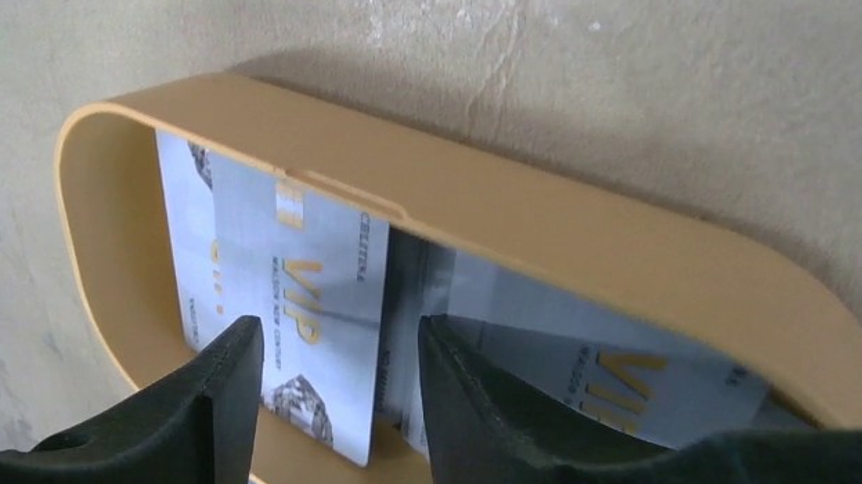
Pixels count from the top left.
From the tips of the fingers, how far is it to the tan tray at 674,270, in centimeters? Close to 8.0 cm.
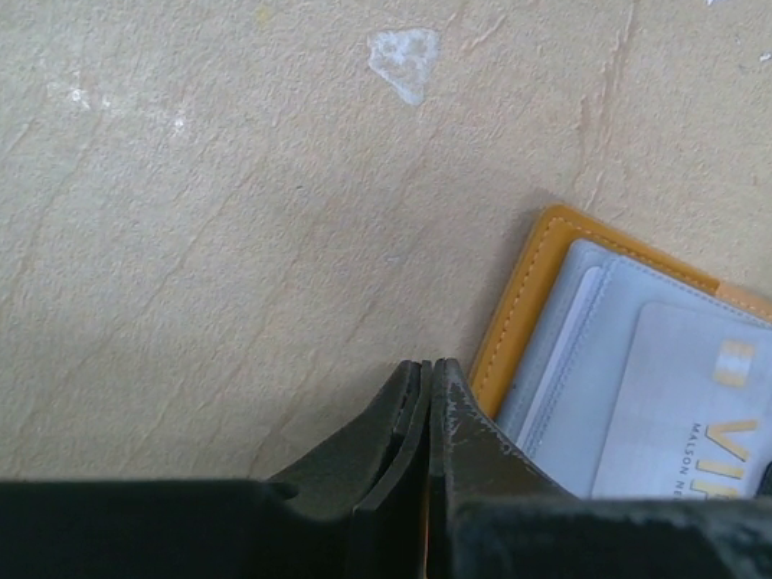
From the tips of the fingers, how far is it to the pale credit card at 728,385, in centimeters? Close to 7.2 cm.
